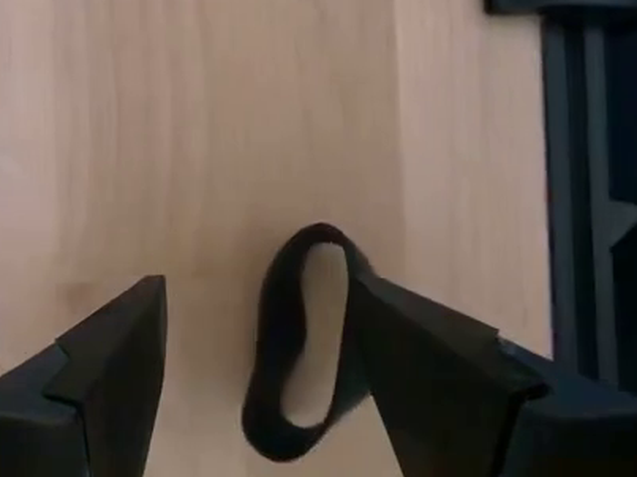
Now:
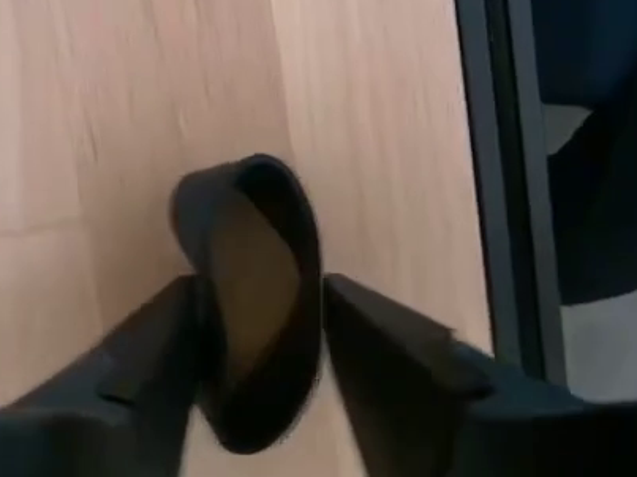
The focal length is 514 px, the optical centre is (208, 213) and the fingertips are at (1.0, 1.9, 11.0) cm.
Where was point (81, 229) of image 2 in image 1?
[231, 279]
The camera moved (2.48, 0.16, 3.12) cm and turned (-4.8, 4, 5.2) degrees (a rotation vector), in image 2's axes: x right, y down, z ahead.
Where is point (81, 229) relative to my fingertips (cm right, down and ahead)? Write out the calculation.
Match in image 1: (231, 279)
Lens distortion: small
Corrected for the turn = (231, 279) rotated by (4.8, -4, -5.2) degrees = (199, 235)
Shift in x = 199 - 81 = 118 px
Pixels from centre = 199 - 208 = -9 px
Depth = (focal length * move right - pixels from centre * move ahead) / shift = (514 * 2.48 - (-9) * 3.12) / 118 = (1274.72 - (-28.08)) / 118 = 1302.8 / 118 = 11.0 cm
Right of the camera = (x - centre x) * depth / focal length = (81 - 208) * 11.0 / 514 = -2.7 cm
Down from the camera = (y - centre y) * depth / focal length = (229 - 213) * 11.0 / 514 = 0.3 cm
Offset = (right, down, depth) - fingertips = (-2.7, 0.3, 11.0) - (1.0, 1.9, 11.0) = (-3.7, -1.6, 0.0) cm
If I closed now, would that point be between the fingertips? maybe
